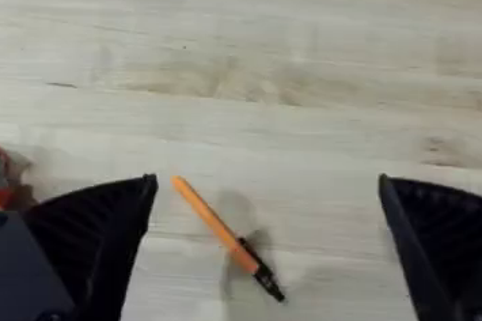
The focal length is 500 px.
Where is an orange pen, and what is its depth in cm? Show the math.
Pixel: (246, 257)
Edge pixels: (176, 175), (283, 301)
Apparent span = sqrt((283 - 176)^2 + (301 - 175)^2) = 165 px
Actual span ≈ 14.5 cm
Depth = focal length * actual span / apparent span = 500 * 14.5 / 165 = 43.9 cm
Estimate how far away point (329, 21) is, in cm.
50.3
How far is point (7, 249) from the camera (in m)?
0.130
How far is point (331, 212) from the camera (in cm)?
44.8
